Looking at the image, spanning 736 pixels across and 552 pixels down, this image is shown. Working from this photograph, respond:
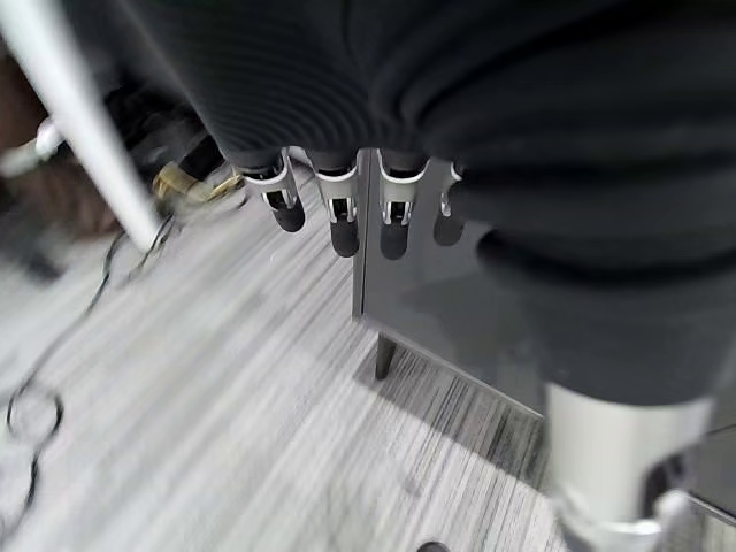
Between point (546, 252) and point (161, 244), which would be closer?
point (546, 252)

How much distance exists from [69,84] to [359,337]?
2.241ft

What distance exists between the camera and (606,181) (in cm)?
4.9

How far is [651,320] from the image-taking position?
0.060 meters

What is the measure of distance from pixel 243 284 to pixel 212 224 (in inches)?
8.14

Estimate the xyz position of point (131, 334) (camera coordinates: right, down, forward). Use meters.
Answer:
(-0.497, 0.079, 0.733)

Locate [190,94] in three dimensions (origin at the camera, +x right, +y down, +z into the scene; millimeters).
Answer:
(-39, -43, 76)

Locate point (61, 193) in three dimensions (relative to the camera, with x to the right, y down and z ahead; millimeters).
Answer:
(-778, -254, 887)

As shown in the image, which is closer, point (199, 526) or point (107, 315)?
point (199, 526)

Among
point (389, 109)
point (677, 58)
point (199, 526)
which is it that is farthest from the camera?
point (199, 526)

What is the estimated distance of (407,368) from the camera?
700mm

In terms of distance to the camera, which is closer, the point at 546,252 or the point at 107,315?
the point at 546,252

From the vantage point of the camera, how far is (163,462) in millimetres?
605

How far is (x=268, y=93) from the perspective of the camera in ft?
0.221

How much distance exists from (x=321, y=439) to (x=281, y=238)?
48.1cm

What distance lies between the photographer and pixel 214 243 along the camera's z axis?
86.0 cm

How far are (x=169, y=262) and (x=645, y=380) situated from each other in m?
0.929

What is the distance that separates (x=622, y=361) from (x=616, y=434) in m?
0.025

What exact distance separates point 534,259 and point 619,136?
0.081ft

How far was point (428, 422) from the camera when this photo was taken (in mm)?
645

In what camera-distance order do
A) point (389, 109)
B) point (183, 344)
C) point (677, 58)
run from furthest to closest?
1. point (183, 344)
2. point (389, 109)
3. point (677, 58)

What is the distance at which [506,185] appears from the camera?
60 mm

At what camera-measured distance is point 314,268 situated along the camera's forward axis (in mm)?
825
